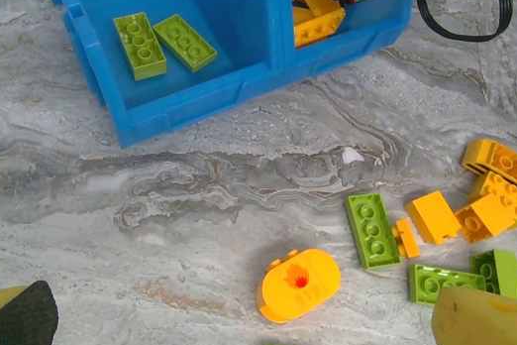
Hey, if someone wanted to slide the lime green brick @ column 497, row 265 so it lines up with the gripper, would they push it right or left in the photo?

left

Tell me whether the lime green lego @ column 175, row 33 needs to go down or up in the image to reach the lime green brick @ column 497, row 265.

down

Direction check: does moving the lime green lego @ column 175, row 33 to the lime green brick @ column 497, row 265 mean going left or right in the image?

right

